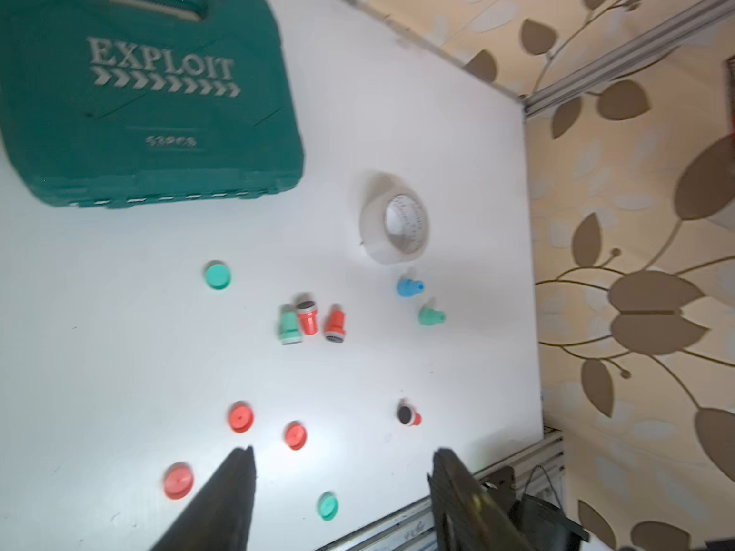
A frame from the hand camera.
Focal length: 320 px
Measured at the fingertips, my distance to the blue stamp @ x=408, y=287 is 15.5 inches.
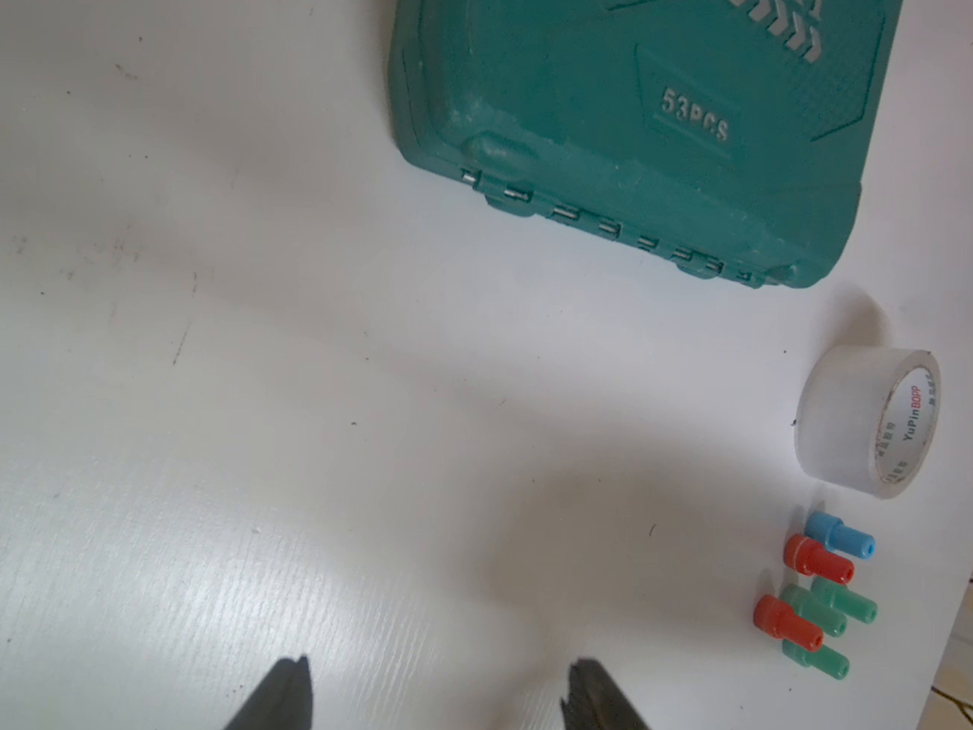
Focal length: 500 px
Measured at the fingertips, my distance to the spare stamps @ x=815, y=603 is 16.4 inches.
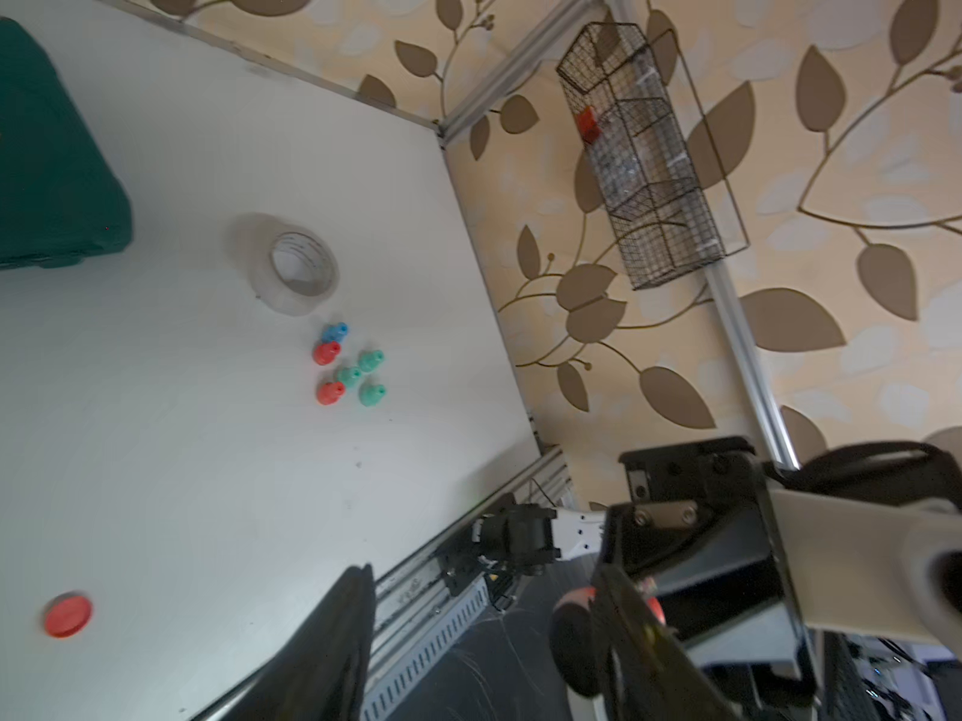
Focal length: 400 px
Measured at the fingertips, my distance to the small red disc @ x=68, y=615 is 16.4 inches.
